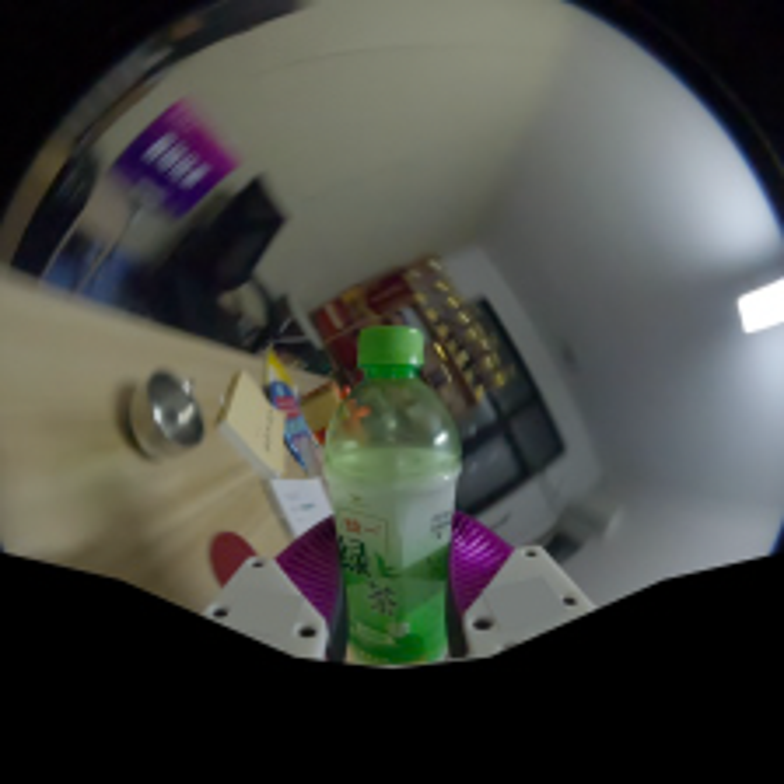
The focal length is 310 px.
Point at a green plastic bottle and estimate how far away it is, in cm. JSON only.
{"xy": [393, 491], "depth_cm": 9.5}
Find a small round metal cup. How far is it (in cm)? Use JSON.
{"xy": [166, 411], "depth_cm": 24.1}
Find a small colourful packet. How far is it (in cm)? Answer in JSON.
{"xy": [292, 414], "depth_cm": 72.6}
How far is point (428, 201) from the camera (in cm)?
220.6
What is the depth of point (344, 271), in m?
2.75
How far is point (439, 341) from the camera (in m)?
3.38
